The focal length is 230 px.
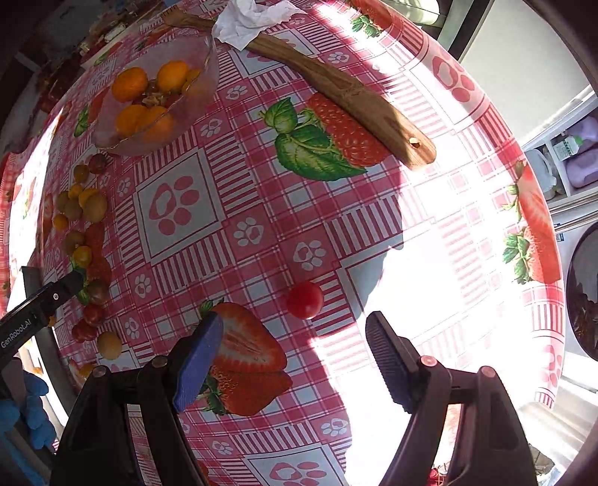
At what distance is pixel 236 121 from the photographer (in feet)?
0.496

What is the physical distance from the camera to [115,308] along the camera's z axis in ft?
0.503

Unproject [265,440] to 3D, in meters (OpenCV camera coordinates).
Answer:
(-0.021, 0.140, 0.132)

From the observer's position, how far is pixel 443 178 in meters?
0.130

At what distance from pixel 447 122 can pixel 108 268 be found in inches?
12.14

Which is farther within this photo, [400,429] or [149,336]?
[149,336]

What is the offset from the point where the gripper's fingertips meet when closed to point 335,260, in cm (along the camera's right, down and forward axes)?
(2.4, -3.3, 0.8)

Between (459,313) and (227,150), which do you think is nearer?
(459,313)

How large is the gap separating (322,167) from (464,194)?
0.105 m

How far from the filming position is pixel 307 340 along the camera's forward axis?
0.136m

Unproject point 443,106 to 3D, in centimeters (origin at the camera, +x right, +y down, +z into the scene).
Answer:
(11.8, -11.7, 12.4)

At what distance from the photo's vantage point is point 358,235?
5.36 inches

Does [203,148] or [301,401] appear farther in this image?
[203,148]

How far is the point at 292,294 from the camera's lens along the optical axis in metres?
0.128

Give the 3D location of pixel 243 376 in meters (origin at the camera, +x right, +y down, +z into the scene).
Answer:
(-0.033, 0.082, 0.137)

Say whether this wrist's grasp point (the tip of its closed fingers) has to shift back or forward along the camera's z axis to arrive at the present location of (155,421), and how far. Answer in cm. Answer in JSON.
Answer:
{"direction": "back", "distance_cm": 8.6}

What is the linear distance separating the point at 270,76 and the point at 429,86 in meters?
0.135

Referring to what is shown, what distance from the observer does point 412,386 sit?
0.063 metres

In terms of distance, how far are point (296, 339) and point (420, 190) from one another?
0.416ft

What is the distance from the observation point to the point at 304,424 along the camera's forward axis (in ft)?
0.429

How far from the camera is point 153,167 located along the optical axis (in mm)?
158

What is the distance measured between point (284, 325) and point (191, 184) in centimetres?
11.8

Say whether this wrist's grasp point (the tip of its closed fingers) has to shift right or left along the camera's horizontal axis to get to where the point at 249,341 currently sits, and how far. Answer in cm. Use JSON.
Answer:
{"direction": "left", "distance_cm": 2.9}

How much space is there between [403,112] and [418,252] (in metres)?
0.107

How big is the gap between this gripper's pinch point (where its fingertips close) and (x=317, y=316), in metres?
0.015
